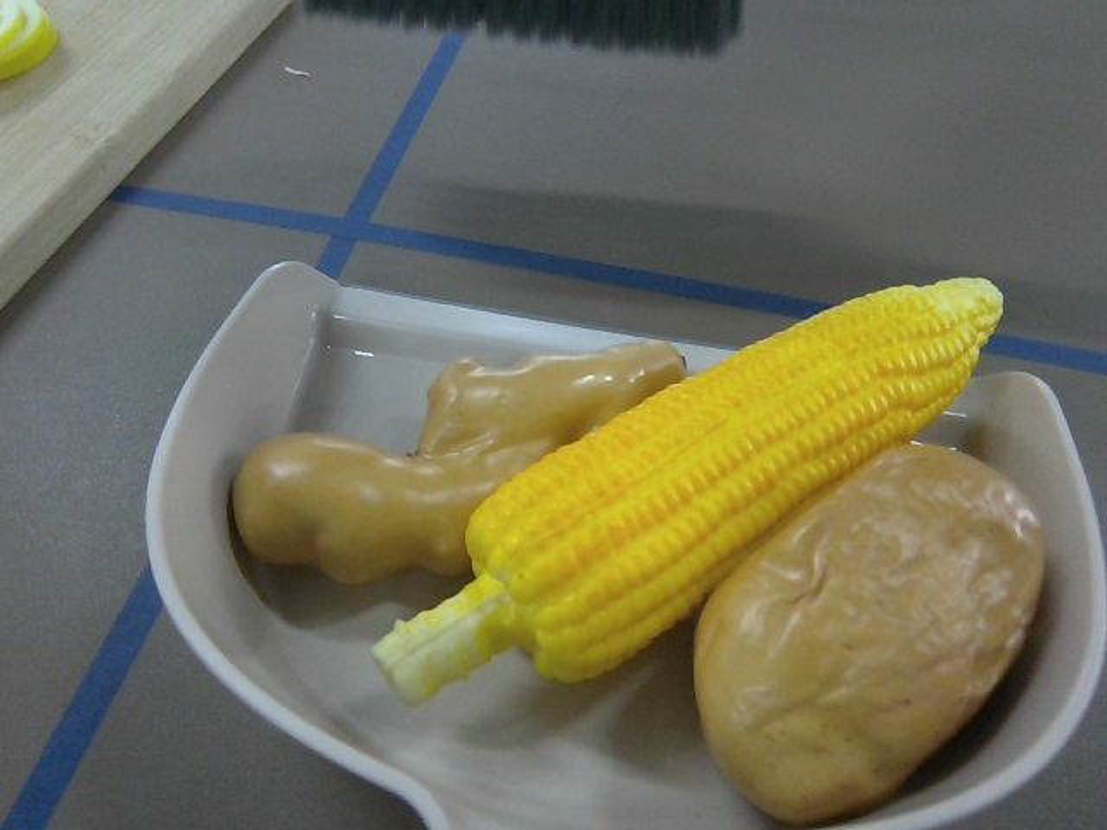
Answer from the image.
Prompt: In this image, is the corn narrower than 7 centimeters? Return a boolean.
Response: true

Prompt: From the camera, how far is the corn? Measure in cm.
Response: approx. 18.5 centimeters

